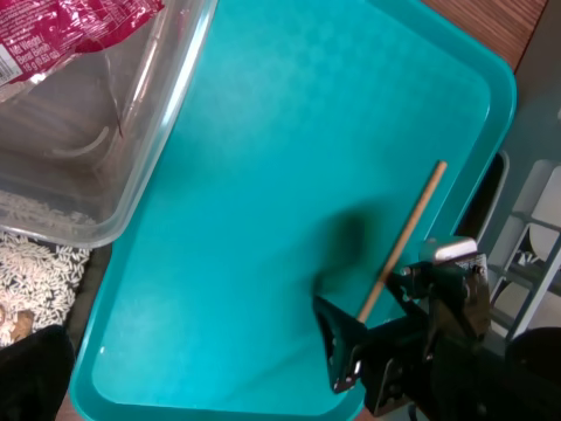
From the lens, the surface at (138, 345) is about 12.3 inches away.
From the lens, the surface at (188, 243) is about 11.9 inches away.
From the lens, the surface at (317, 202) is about 13.2 inches away.
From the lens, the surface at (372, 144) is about 13.3 inches away.
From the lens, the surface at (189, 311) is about 12.6 inches away.
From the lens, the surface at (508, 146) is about 14.4 inches away.
